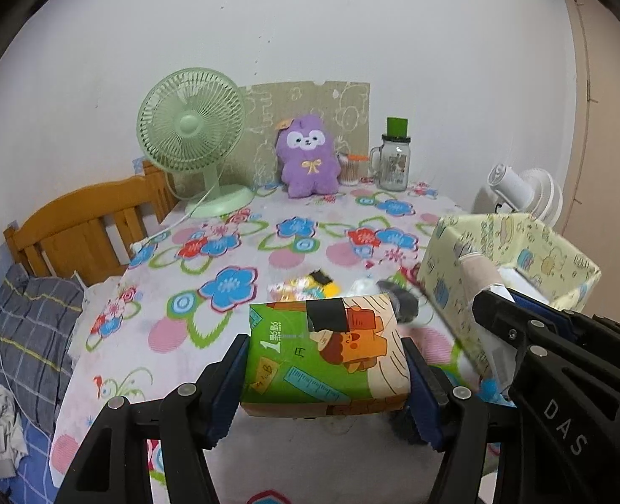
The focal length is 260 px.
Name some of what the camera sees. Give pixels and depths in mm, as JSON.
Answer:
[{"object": "green lid", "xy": [397, 127], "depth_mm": 538}, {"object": "purple plush", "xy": [307, 158], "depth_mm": 566}, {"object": "cotton-swab jar", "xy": [349, 169], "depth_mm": 631}, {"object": "green fan", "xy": [193, 133], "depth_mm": 405}]

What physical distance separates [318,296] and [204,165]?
1.211 ft

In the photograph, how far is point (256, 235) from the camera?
1.472ft

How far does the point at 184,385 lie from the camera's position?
72 mm

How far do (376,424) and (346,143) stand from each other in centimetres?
67.4

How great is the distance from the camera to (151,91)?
0.343m

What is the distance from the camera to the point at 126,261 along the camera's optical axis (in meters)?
0.732

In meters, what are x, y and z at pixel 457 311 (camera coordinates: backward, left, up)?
(-0.228, -0.149, -0.059)

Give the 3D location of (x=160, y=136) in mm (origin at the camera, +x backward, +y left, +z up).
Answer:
(-396, 281, 221)

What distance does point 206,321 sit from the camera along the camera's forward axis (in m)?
0.281

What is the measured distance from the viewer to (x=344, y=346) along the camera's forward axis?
0.101m

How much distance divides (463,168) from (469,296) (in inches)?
31.91

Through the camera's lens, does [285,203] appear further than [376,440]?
Yes

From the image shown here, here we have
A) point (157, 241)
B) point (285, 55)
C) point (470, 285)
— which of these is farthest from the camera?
point (285, 55)

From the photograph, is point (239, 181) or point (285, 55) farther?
point (239, 181)

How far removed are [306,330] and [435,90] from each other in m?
0.809

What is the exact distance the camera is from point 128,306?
30.3 centimetres

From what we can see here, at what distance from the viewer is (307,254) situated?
388 mm
